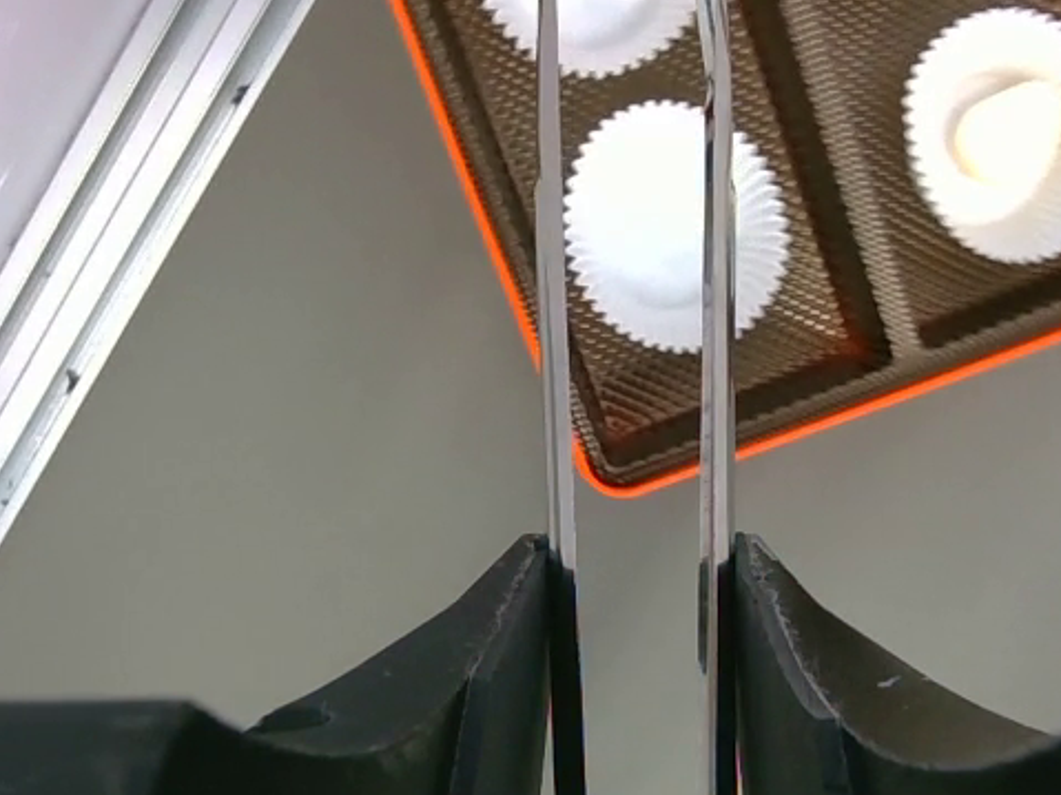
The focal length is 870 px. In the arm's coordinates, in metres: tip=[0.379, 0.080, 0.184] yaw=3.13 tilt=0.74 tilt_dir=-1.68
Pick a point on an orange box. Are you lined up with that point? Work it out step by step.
Orange box: pixel (647, 466)
Spot straight below the gripper: (610, 452)
Offset right in the image ≈ 0.011 m
Offset up in the image ≈ -0.004 m
Image right, in the arm's axes = (cos(yaw), sin(yaw)) = (cos(3.13), sin(3.13)) = (-1.000, 0.012)
Image up, in the arm's axes = (-sin(yaw), cos(yaw)) = (-0.012, -1.000)
Move = offset right · image right + offset up · image up = 0.011 · (-1.000, 0.012) + (-0.004) · (-0.012, -1.000) = (-0.011, 0.004) m
Target = tip + move = (0.379, 0.080) + (-0.011, 0.004) = (0.368, 0.084) m
Distance to move = √((-0.011)² + 0.004²) = 0.012 m
Lined up (within 0.02 m)? 0.012 < 0.02, so yes
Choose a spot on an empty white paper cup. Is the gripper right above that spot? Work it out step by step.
Empty white paper cup: pixel (658, 224)
Spot straight below the gripper: (610, 452)
Offset right in the image ≈ 0.016 m
Offset up in the image ≈ 0.070 m
Image right, in the arm's axes = (cos(yaw), sin(yaw)) = (cos(3.13), sin(3.13)) = (-1.000, 0.012)
Image up, in the arm's axes = (-sin(yaw), cos(yaw)) = (-0.012, -1.000)
Move = offset right · image right + offset up · image up = 0.016 · (-1.000, 0.012) + 0.070 · (-0.012, -1.000) = (-0.017, -0.070) m
Target = tip + move = (0.379, 0.080) + (-0.017, -0.070) = (0.362, 0.010) m
Distance to move = √((-0.017)² + (-0.070)²) = 0.072 m
Lined up (within 0.02 m)? 0.072 ≥ 0.02, so no
